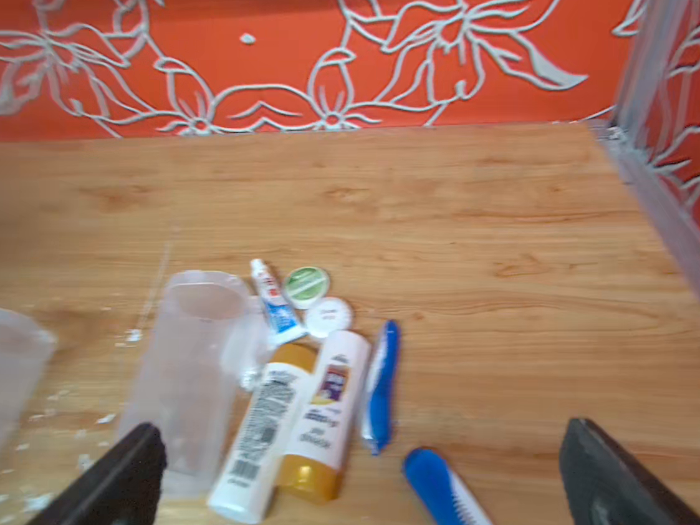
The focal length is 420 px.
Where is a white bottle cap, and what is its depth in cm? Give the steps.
Pixel: (330, 314)
Edges: (305, 325), (349, 308)
Size in pixels = sqrt((349 - 305)^2 + (325 - 308)^2) = 47 px
Real size ≈ 4.5 cm
Depth = focal length * real size / size in pixels = 420 * 4.5 / 47 = 40.2 cm
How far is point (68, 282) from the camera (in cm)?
46.9
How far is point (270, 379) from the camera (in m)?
0.347
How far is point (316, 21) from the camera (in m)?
0.654
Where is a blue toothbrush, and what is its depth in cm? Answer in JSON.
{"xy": [463, 522], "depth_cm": 27.2}
